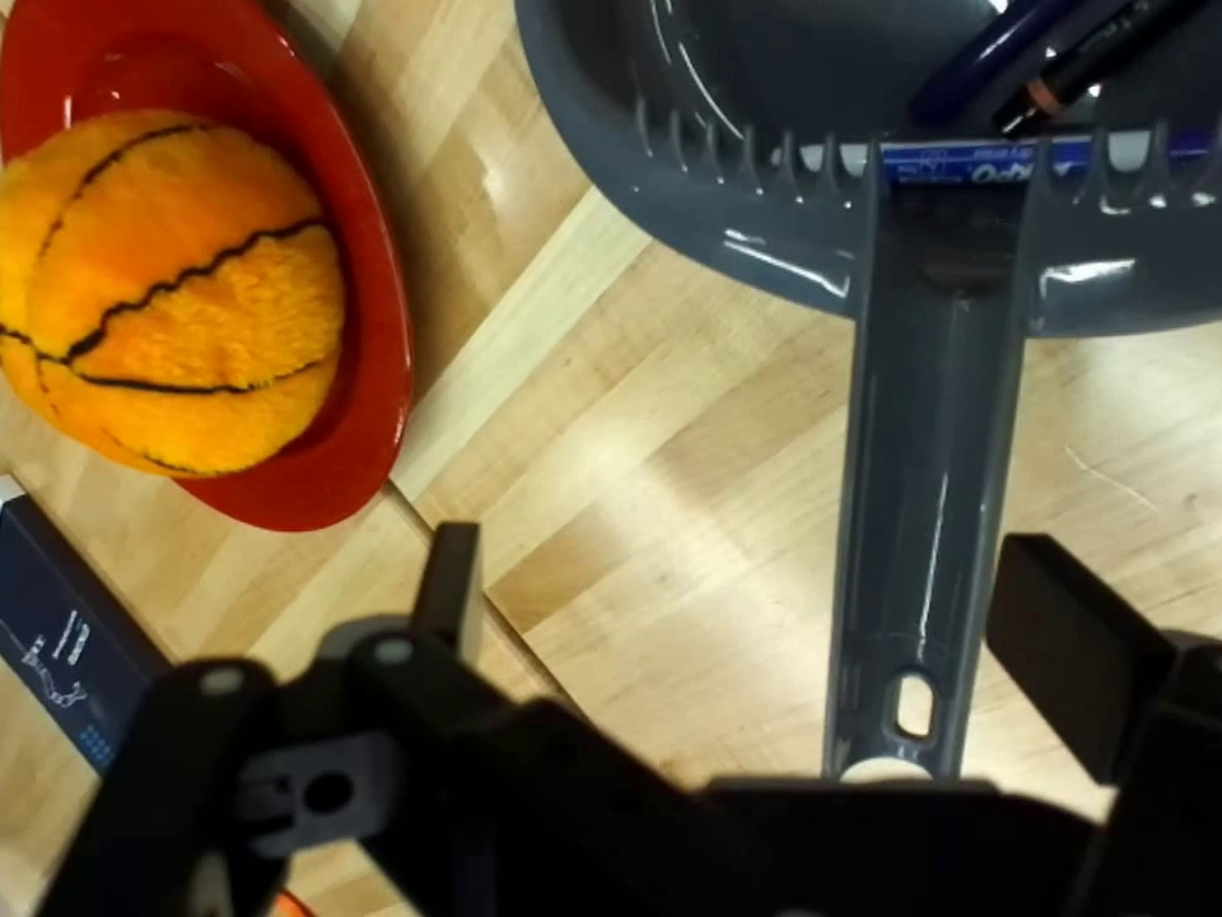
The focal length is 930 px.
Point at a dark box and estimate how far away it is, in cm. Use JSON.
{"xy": [59, 623], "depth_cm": 67.1}
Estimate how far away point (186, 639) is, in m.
0.62
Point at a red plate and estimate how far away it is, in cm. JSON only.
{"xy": [376, 368], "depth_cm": 37.1}
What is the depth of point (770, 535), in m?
0.32
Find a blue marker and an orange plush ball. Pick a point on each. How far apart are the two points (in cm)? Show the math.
Blue marker: at (950, 164), depth ~ 17.5 cm
Orange plush ball: at (175, 319), depth ~ 31.1 cm
Difference in the image plane ~ 20.2 cm
Depth difference = 31.1 - 17.5 = 13.6 cm
Total distance = sqrt(difference in the image plane**2 + depth difference**2) = sqrt(20.2**2 + 13.6**2) = 24.4 cm
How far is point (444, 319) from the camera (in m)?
0.36
